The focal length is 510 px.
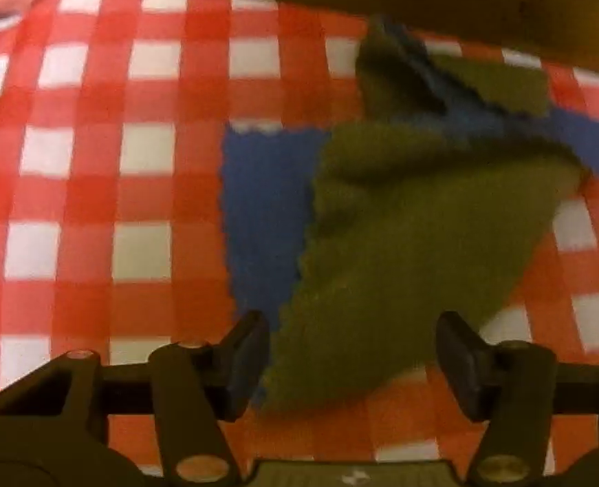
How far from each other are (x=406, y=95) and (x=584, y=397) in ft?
0.641

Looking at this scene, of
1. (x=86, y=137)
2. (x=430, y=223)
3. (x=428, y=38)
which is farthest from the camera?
(x=428, y=38)

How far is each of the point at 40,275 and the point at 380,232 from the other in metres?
0.160

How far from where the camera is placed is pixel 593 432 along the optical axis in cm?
21.0

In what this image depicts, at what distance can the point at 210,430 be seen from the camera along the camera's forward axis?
0.245 ft

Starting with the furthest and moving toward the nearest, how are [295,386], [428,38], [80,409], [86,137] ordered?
[428,38], [86,137], [295,386], [80,409]

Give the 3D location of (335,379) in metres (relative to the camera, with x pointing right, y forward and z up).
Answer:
(0.014, 0.206, -0.056)

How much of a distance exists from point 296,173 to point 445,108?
81 millimetres

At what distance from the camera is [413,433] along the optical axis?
20.9 centimetres

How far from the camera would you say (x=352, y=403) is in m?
0.213

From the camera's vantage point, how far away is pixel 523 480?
0.058 metres

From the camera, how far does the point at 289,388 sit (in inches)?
7.96

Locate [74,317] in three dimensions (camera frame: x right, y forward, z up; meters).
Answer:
(-0.102, 0.217, -0.035)

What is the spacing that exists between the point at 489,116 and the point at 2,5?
0.978ft

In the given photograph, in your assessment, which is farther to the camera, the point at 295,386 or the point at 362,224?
the point at 362,224

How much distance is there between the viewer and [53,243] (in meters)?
0.228

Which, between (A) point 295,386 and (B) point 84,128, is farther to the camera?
(B) point 84,128

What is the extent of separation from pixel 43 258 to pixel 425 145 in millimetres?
190

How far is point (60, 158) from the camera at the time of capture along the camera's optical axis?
9.60 inches

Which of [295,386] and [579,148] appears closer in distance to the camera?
[295,386]

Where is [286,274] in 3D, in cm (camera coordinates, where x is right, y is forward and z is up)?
(-0.6, 23.1, -1.4)

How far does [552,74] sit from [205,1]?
8.84 inches

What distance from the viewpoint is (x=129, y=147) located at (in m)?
0.250
